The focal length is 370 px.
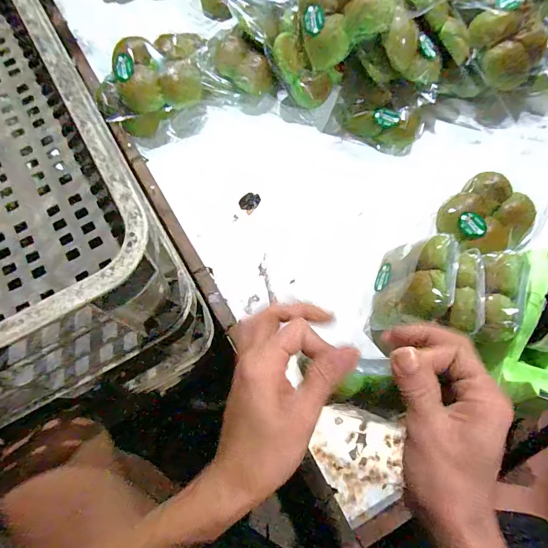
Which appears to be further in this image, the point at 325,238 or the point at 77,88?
the point at 325,238

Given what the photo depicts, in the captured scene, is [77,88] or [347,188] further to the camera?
[347,188]

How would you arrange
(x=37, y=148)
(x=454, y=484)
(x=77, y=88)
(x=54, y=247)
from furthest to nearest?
(x=37, y=148) → (x=54, y=247) → (x=77, y=88) → (x=454, y=484)

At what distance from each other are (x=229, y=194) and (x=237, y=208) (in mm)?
27

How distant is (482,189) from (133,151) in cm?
51.2

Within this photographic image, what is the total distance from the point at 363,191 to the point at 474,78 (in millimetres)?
240

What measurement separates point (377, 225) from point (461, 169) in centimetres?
17.1

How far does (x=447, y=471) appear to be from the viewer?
20.7cm

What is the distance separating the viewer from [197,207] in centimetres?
55.0

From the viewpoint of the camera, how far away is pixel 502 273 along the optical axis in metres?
0.41

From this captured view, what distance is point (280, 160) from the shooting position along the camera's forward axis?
1.896ft

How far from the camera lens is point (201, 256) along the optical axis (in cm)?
51.8

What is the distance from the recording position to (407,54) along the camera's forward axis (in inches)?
21.10

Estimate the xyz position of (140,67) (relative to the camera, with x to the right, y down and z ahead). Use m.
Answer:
(-0.191, -0.290, 0.550)

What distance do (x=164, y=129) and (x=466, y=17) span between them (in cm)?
46.5

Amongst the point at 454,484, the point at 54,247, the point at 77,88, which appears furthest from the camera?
the point at 54,247

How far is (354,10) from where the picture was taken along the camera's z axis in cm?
49.8

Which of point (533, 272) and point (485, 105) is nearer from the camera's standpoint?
point (533, 272)

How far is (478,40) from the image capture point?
1.829 feet

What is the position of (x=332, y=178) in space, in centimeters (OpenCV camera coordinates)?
(8.8, -14.0, 56.8)

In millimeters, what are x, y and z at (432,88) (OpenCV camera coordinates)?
(228, -266, 562)

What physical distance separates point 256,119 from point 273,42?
104 mm

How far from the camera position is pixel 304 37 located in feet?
1.77
